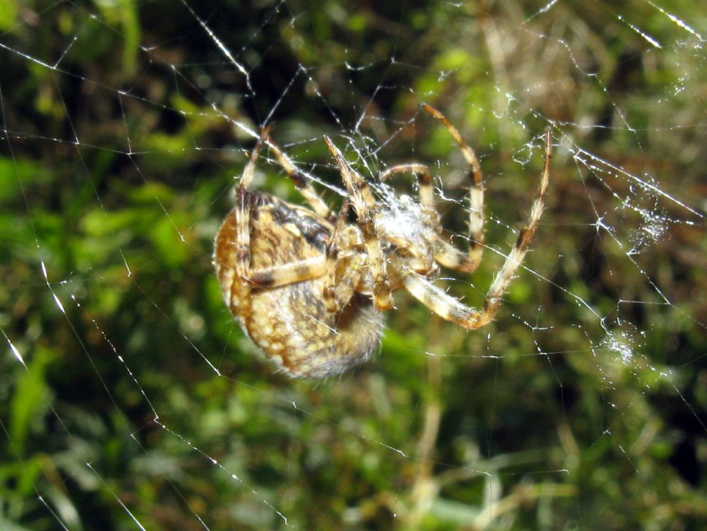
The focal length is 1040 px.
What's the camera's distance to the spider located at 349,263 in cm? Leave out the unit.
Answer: 8.3
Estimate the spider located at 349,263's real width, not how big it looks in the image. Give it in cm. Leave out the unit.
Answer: 1.8
